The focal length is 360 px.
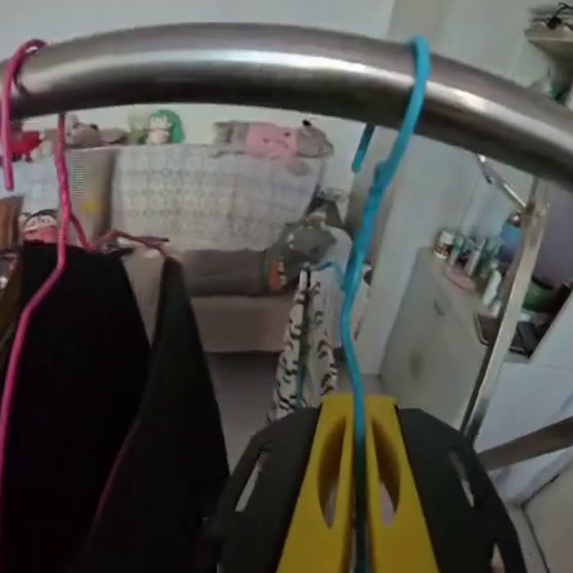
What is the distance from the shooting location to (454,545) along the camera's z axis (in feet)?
0.171

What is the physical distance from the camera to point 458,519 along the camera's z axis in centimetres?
5.8

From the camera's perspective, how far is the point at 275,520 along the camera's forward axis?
0.212 feet

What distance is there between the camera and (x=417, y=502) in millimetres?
64

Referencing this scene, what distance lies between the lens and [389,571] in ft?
0.164

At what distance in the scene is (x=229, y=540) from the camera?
0.062 metres

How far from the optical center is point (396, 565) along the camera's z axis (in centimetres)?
5.1

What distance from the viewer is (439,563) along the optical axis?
4.9cm
